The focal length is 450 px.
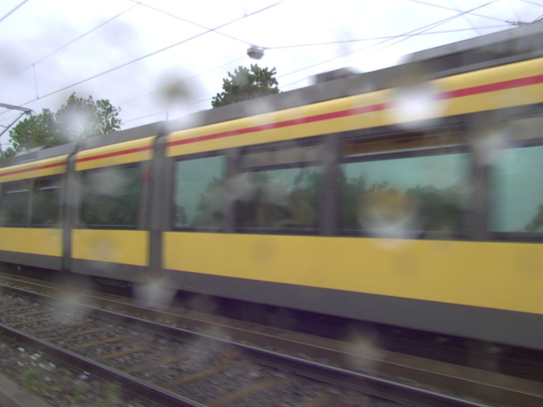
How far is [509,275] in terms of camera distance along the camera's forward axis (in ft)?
14.2

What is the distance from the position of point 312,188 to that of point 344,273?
1.15 meters

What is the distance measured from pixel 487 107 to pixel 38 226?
1036cm

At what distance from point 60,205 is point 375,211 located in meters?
8.06

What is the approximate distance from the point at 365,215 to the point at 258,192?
1702 mm

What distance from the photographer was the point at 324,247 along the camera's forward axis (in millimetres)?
5673

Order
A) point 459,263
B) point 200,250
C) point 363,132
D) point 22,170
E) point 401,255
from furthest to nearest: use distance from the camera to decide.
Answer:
point 22,170 > point 200,250 > point 363,132 > point 401,255 > point 459,263

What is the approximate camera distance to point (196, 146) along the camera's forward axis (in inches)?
291

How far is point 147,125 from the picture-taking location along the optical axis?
8760 millimetres

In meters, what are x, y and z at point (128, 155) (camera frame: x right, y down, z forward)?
(-2.79, -0.91, 8.72)

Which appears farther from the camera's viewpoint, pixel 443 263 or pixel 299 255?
pixel 299 255

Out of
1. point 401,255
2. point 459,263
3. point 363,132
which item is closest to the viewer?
point 459,263

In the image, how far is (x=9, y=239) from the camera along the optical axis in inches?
487

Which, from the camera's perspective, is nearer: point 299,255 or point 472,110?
point 472,110

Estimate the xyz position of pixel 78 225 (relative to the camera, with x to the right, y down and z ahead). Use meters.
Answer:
(-4.30, 0.48, 9.90)

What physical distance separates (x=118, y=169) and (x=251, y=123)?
360 centimetres

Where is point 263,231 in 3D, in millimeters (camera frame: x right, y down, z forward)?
(-109, 387, 6398)

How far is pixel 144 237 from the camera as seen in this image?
8.16 m

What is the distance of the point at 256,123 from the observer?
657 centimetres

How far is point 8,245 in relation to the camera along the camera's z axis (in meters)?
12.4

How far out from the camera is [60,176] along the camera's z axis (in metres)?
10.4

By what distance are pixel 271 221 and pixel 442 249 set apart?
2.37 metres

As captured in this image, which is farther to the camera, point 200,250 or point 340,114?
point 200,250
